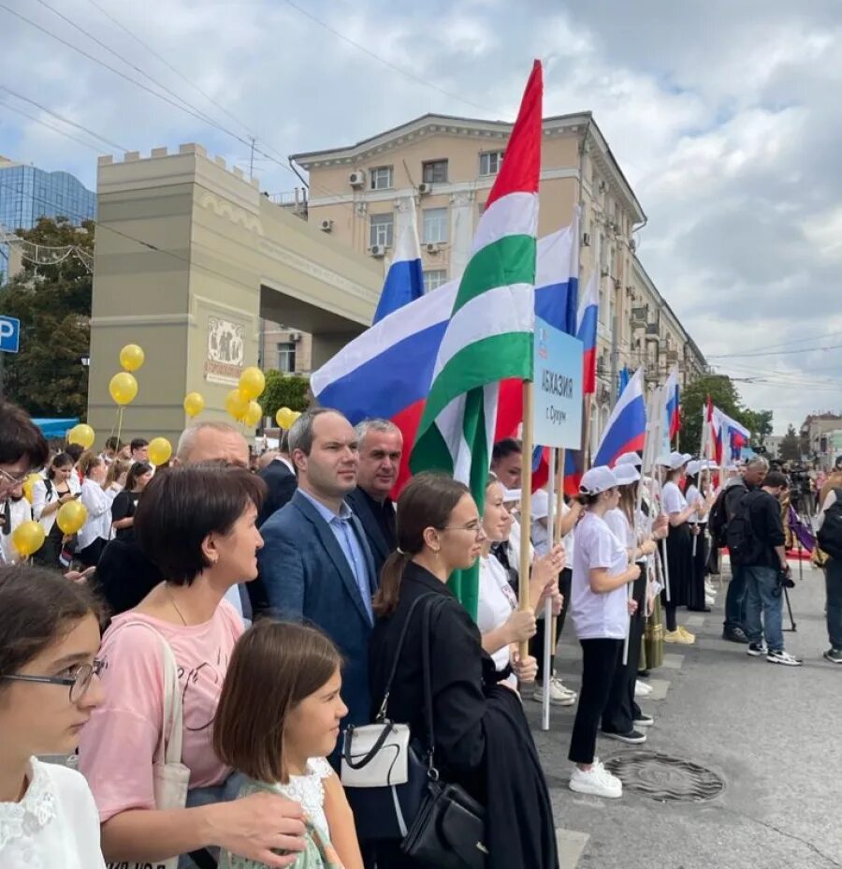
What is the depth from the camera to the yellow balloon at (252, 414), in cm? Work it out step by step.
Edge pixels: (257, 402), (248, 427)
Actual size parallel to the image plane: about 37.8 cm
Size in pixels = sqrt((257 - 248)^2 + (427 - 402)^2) = 27 px
Focal length: about 780 px
Distance from the camera = focal length * actual size / size in pixels = 780 * 37.8 / 27 = 1092.0 cm
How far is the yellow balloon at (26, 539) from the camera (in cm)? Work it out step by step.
Edge pixels: (28, 521), (28, 557)
Actual size parallel to the image plane: about 29.0 cm
Size in pixels = 557 - 521 = 36 px
Distance from the camera = focal length * actual size / size in pixels = 780 * 29.0 / 36 = 628.3 cm
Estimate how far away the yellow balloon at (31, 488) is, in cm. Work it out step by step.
Edge pixels: (40, 472), (29, 502)
Actual size parallel to the image plane: about 31.6 cm
Size in pixels = sqrt((40 - 29)^2 + (502 - 472)^2) = 32 px
Distance from the camera = focal length * actual size / size in pixels = 780 * 31.6 / 32 = 770.2 cm
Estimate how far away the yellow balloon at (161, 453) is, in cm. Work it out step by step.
Edge pixels: (160, 436), (160, 466)
Actual size parallel to the image plane: about 35.6 cm
Size in pixels = 466 - 436 = 30 px
Distance from the camera = focal length * actual size / size in pixels = 780 * 35.6 / 30 = 925.6 cm
